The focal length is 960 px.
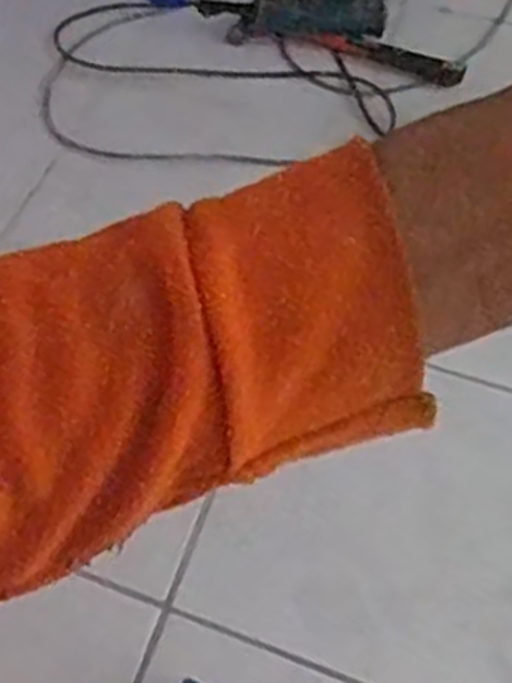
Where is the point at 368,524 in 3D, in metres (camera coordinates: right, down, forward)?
(0.086, 0.142, 0.804)

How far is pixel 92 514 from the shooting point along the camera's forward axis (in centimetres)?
26.9

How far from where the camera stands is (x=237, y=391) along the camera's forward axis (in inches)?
9.95

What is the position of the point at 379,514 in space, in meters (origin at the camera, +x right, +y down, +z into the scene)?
(0.095, 0.135, 0.811)

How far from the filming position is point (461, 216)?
249mm

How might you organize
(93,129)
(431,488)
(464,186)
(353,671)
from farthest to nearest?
1. (93,129)
2. (431,488)
3. (353,671)
4. (464,186)

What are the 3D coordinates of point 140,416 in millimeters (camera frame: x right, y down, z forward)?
(-31, 19, 255)

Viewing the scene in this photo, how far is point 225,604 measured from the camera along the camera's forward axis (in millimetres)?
757

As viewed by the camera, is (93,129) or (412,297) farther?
(93,129)

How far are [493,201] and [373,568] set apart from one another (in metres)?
0.579

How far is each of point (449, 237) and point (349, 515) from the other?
578mm

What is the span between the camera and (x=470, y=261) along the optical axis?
0.828 feet

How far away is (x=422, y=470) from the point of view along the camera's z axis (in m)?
0.839

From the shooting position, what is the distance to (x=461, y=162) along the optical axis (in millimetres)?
249

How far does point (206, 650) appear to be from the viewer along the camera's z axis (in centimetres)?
73.2

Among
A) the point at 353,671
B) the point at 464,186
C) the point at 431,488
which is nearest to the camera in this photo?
the point at 464,186

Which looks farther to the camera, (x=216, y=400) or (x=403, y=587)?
(x=403, y=587)

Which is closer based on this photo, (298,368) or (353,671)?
(298,368)

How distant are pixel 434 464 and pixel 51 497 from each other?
2.031 ft

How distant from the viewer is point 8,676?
68.7 cm

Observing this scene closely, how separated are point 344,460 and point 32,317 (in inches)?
23.71

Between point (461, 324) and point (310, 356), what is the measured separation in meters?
0.041

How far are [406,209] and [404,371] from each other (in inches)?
1.78
